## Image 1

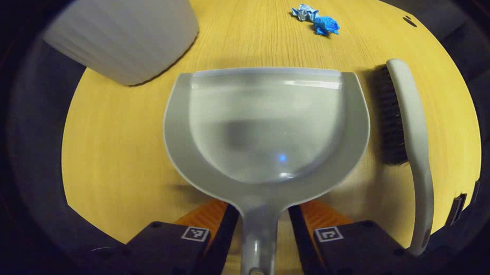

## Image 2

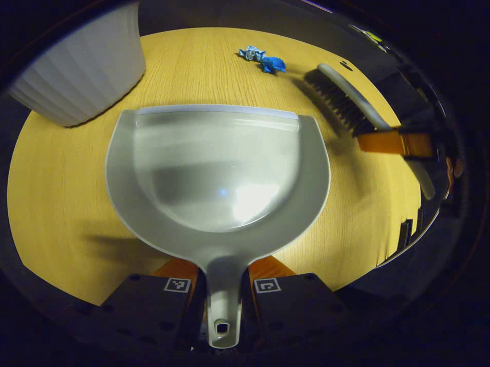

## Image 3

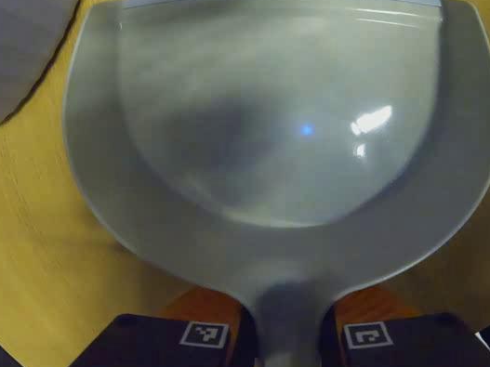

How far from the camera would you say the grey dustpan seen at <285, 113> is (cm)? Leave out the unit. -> 13.3
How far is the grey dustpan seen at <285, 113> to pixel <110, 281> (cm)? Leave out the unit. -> 16.2
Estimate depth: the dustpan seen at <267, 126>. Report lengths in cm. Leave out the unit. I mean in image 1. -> 16.7
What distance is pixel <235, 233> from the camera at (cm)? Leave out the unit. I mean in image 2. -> 13.2
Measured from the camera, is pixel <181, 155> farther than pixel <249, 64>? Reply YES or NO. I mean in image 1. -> NO
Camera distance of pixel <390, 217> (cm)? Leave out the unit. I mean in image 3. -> 12.4
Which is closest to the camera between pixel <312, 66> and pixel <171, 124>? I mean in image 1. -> pixel <171, 124>
